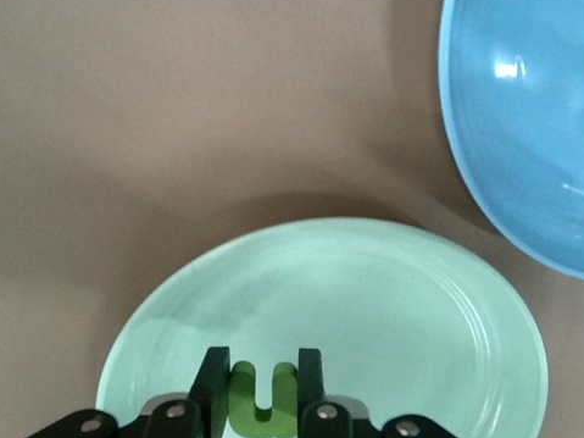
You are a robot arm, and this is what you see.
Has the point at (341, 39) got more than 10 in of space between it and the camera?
no

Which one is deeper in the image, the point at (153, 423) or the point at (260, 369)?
point at (260, 369)

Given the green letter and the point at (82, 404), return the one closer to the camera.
green letter

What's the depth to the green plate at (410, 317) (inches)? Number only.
8.4

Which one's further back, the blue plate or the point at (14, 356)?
point at (14, 356)

